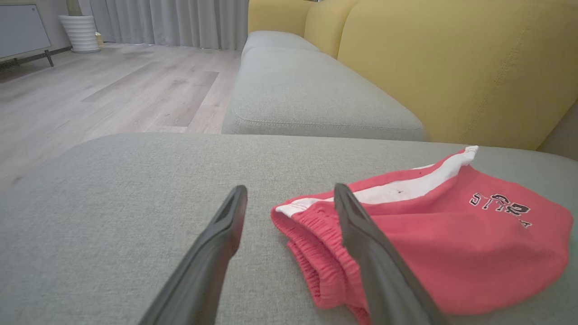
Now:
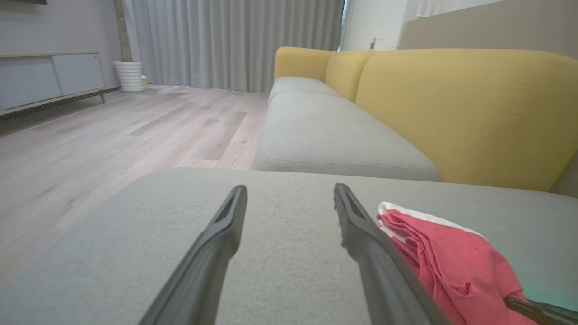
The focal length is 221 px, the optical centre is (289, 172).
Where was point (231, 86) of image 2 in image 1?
[201, 44]
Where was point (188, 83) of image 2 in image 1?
[151, 40]
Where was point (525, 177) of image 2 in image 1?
[516, 136]
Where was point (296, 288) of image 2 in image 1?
[264, 290]
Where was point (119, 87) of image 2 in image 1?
[70, 47]
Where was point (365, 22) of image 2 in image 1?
out of view
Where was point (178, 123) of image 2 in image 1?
[140, 86]
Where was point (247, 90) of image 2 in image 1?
[219, 48]
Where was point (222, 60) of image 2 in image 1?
[188, 12]
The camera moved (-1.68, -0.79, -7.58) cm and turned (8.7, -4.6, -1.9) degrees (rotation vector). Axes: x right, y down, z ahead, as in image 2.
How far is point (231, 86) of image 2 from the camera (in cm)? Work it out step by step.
Same point in image 1: (201, 44)
Lens distortion: small
With the camera's turn undone = (201, 44) rotated by (-8.7, 4.6, 1.9) degrees = (230, 86)
Parallax in x = 230 - 231 = -1 px, too small to triangulate
Estimated depth ≈ 360.1 cm
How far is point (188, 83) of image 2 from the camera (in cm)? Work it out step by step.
Same point in image 1: (151, 40)
Lens distortion: small
With the camera's turn undone = (151, 40) rotated by (-8.7, 4.6, 1.9) degrees = (187, 83)
Parallax in x = 187 - 188 = -1 px, too small to triangulate
Estimated depth ≈ 357.8 cm
